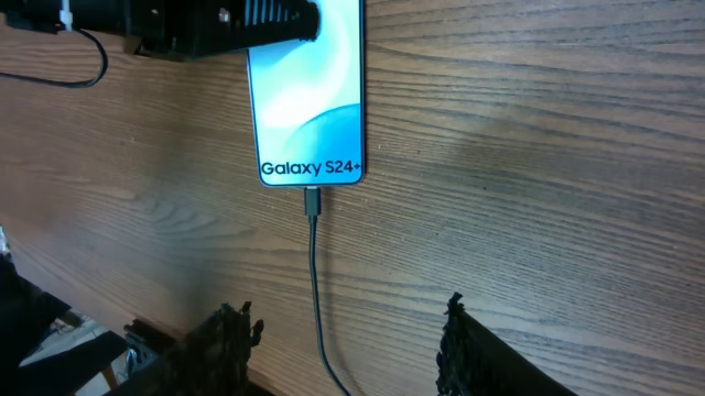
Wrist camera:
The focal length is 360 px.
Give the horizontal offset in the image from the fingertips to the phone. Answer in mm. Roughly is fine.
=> Left: 31 mm
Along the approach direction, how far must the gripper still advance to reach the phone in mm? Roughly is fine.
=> 191 mm
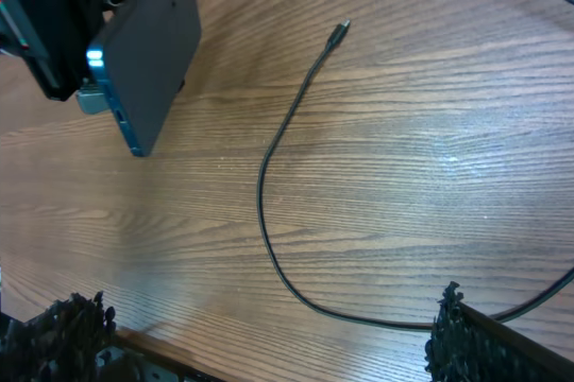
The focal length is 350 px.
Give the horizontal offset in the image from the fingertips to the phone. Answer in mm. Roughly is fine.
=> Left: 78 mm
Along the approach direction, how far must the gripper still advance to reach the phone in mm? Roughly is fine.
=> 149 mm
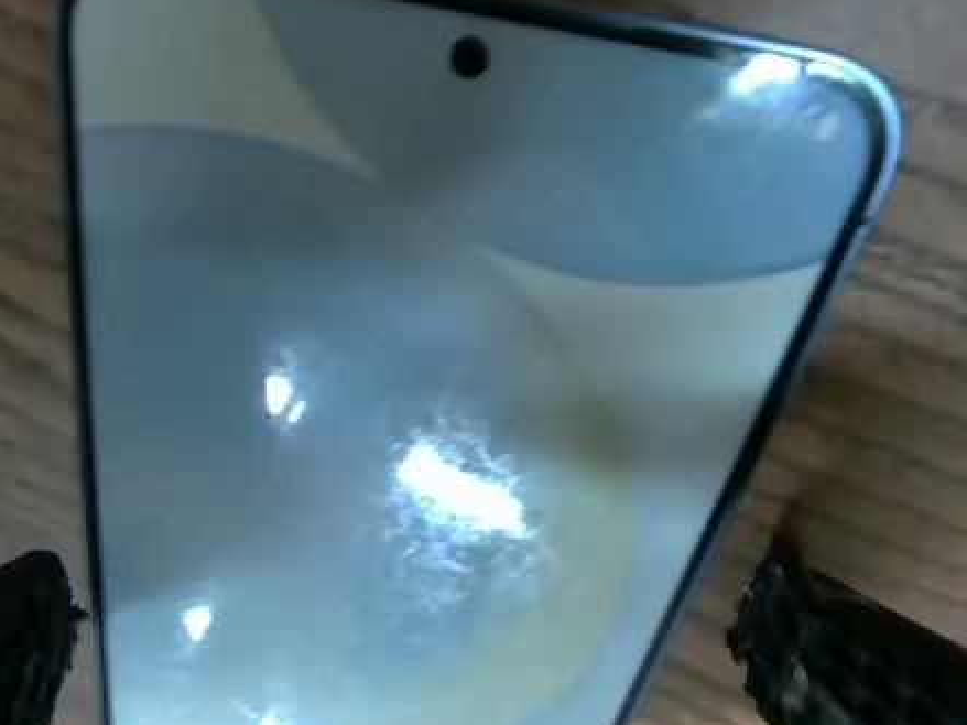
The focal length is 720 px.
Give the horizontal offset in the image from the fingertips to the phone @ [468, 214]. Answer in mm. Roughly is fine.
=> Right: 6 mm
